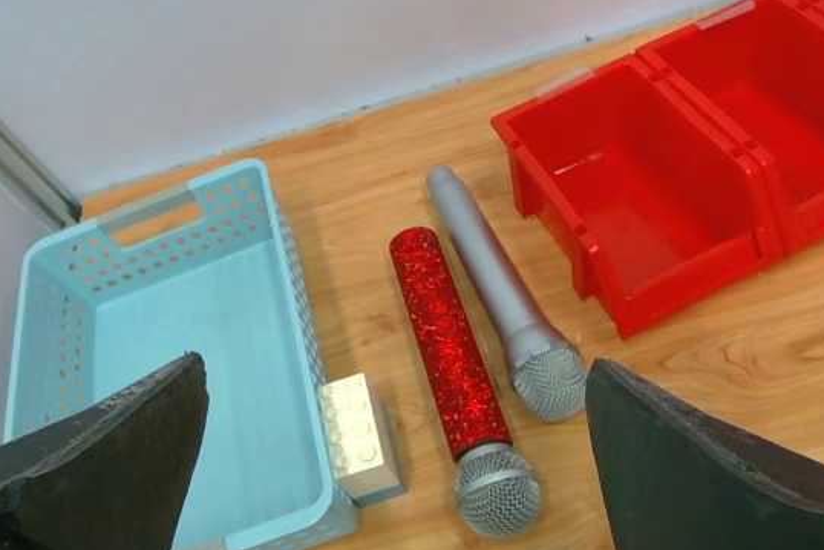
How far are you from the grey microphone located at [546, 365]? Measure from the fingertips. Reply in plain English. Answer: The grey microphone located at [546, 365] sits 10.8 in from the gripper's fingertips.
